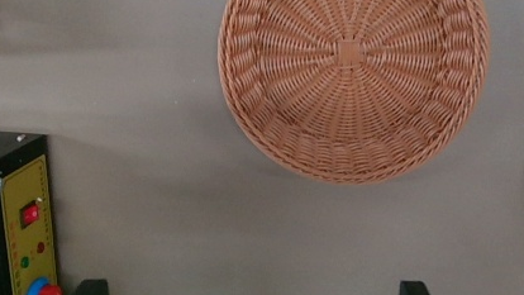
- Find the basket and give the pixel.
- (353, 48)
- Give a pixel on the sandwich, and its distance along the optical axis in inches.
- I can't answer that: there isn't a sandwich in the photo.
